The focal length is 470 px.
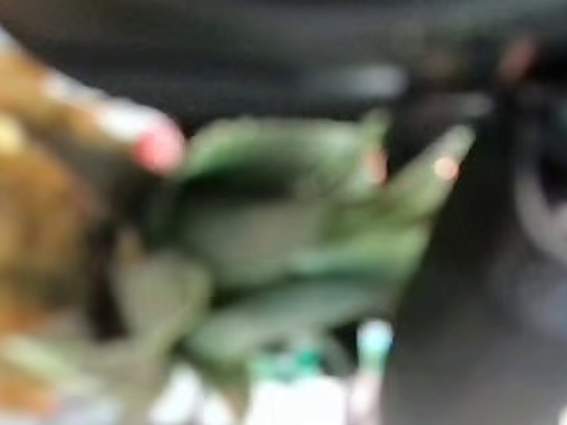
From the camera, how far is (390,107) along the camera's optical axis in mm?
76

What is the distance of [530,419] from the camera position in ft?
0.21

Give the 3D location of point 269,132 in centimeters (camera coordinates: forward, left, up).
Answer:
(9.1, 0.2, 1.4)

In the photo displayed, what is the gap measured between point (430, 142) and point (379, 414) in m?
0.05

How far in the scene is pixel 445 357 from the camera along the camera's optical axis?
0.07 m

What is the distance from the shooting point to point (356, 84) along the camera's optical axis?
68mm

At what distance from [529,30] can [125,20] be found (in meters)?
0.04

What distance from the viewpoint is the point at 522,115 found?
5.9 centimetres

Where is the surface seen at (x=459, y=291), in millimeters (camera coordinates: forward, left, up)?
(64, -25, -11)

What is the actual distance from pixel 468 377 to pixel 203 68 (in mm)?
60

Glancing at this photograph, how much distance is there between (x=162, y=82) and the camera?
0.182 ft

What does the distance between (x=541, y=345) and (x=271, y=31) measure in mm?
51

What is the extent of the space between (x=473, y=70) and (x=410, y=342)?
46 millimetres

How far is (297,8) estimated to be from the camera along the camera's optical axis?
51 millimetres

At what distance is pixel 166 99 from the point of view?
0.06 m

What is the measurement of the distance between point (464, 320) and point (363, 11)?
0.04m

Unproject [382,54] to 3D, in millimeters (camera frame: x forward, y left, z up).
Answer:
(58, -12, 18)

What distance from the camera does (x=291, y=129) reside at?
0.293 ft
